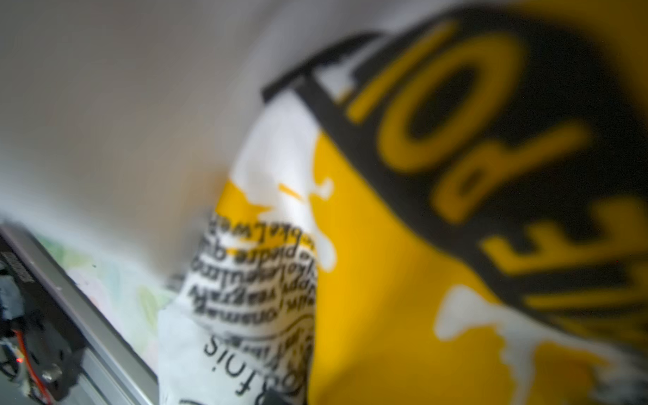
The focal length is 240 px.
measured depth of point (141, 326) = 16.0 cm
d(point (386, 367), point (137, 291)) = 16.9 cm
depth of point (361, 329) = 8.2 cm
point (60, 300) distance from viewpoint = 19.3 cm
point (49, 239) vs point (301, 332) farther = point (49, 239)
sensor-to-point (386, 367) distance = 7.9 cm
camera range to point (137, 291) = 15.8 cm
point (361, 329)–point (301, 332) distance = 2.6 cm
